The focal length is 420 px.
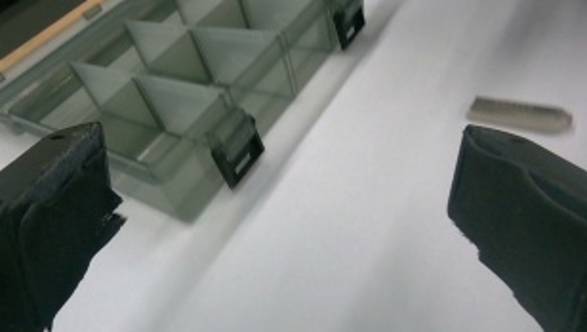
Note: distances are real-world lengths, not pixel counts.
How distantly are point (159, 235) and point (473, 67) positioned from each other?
18.2 cm

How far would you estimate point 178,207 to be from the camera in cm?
17.7

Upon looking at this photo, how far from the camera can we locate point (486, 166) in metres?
0.090

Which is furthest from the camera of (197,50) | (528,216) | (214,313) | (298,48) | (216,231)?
(197,50)

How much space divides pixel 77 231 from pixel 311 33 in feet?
0.603

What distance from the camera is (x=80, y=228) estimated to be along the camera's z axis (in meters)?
0.080

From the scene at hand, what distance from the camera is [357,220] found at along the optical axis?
6.82 inches

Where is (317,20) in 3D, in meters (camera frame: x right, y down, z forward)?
(0.013, -0.081, 0.232)

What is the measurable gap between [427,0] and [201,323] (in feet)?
0.810

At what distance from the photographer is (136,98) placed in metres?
0.214

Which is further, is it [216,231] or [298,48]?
[298,48]

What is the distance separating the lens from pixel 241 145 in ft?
0.605

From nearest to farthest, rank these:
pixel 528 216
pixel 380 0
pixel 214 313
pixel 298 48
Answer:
1. pixel 528 216
2. pixel 214 313
3. pixel 298 48
4. pixel 380 0

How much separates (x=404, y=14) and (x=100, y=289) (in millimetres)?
243

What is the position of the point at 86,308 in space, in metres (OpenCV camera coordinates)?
(-0.087, 0.060, 0.167)

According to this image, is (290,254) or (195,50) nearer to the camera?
(290,254)

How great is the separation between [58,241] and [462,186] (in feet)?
0.281

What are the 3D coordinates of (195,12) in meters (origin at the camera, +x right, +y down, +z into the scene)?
(-0.071, -0.111, 0.292)

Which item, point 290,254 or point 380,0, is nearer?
point 290,254

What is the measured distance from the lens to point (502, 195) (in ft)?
0.286

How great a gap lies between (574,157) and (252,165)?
5.25 inches

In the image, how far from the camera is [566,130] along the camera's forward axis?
185 millimetres

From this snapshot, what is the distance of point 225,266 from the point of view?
169 mm
